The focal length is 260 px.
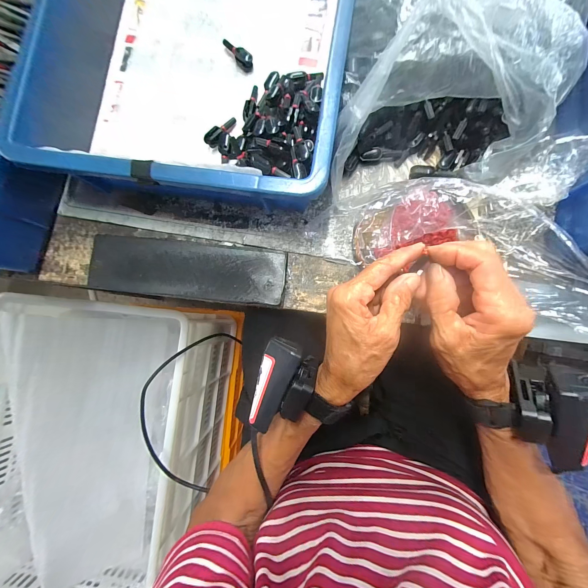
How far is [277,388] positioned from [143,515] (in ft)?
1.63

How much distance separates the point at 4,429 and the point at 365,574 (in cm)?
57.1

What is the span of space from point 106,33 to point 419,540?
2.000 ft

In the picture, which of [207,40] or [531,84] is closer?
[531,84]

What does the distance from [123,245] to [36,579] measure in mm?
569

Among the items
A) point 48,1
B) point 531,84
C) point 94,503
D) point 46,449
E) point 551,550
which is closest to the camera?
point 531,84

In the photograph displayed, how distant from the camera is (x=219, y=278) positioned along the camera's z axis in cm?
26.8

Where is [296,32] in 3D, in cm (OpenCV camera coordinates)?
(0.3, -30.3, 29.7)

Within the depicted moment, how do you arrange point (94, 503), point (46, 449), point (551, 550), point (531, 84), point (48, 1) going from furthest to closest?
point (94, 503) > point (46, 449) > point (48, 1) > point (551, 550) > point (531, 84)

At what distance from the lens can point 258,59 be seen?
29.4 centimetres

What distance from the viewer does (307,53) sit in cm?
29.3

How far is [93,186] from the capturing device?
0.29m

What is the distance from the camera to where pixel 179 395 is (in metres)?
0.39

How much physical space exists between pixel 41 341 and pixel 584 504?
1273 millimetres

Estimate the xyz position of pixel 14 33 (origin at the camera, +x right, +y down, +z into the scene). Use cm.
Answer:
(-27.1, -25.3, 24.9)

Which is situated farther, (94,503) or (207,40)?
(94,503)

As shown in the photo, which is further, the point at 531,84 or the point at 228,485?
the point at 228,485

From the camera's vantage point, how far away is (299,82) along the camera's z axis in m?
0.28

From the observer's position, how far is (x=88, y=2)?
0.28 m

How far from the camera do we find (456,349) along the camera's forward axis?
0.18 m

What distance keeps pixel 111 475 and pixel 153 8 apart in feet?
2.28

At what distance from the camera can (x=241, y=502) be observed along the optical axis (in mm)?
232

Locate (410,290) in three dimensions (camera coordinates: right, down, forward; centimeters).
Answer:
(9.0, -0.3, 19.6)
